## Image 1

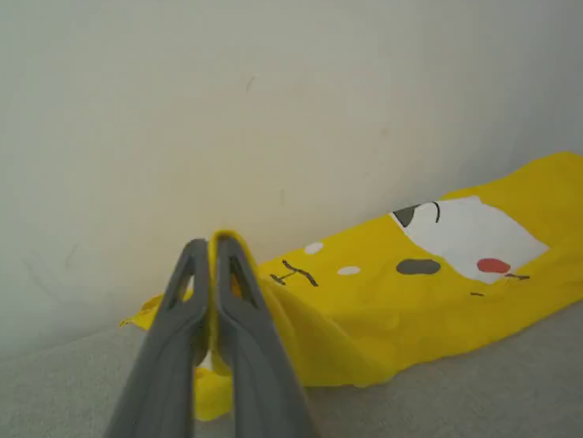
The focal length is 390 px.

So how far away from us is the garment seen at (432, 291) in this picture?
309 millimeters or so.
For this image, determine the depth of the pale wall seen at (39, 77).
Estimated at 244 millimeters.
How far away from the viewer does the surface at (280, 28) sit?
Somewhere near 303 millimeters.
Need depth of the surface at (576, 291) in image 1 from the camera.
294 millimeters or so.
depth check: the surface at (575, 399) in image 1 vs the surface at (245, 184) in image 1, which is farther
The surface at (245, 184) in image 1 is the farther one.
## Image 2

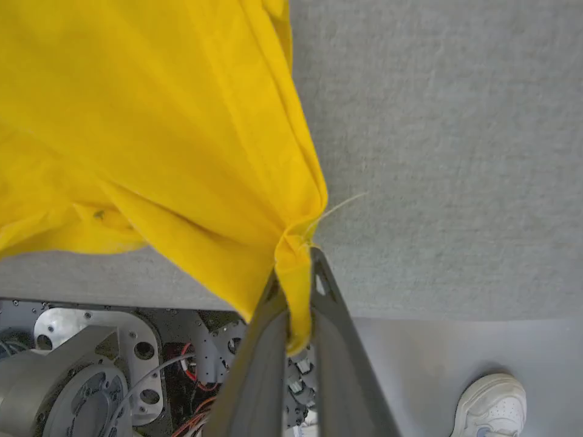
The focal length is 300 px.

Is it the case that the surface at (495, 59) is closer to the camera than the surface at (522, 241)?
yes
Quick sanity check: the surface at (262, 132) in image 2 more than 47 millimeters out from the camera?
yes
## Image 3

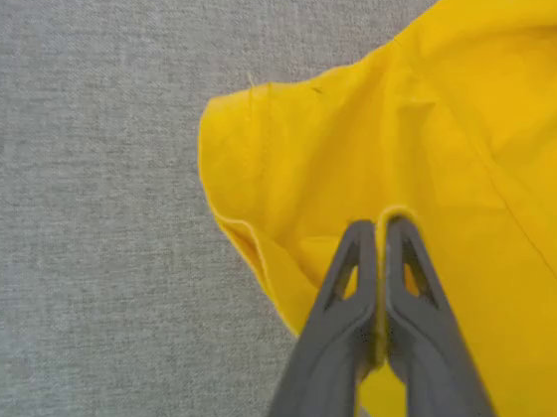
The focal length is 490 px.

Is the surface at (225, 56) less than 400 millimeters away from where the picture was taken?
yes
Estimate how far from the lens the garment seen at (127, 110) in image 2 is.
The depth is 102 millimeters.
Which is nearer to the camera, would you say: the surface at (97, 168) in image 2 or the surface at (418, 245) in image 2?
The surface at (97, 168) in image 2, by the look of it.
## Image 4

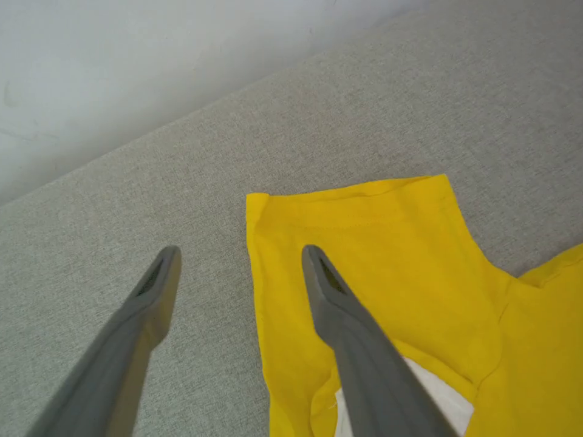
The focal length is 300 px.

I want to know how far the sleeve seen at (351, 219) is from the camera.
Roughly 200 millimeters from the viewpoint.
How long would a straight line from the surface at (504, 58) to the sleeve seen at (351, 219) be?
Close to 192 millimeters.
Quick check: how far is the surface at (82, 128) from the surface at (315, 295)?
My estimate is 345 millimeters.
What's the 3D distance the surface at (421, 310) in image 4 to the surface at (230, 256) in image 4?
Straight line: 117 millimeters.
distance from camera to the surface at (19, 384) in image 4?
Its depth is about 168 millimeters.
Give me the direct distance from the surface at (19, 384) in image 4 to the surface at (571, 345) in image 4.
My estimate is 327 millimeters.
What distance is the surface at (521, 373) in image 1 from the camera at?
Somewhere near 244 millimeters.
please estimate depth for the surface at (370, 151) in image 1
Looks like 420 millimeters.
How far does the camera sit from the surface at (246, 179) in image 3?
About 148 millimeters.
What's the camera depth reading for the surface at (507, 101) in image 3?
That's 165 millimeters.
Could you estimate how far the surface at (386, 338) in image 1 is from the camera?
265 millimeters, roughly.
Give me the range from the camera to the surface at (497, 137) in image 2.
112 millimeters.
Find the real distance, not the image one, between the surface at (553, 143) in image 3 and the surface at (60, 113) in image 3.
Straight line: 168 millimeters.
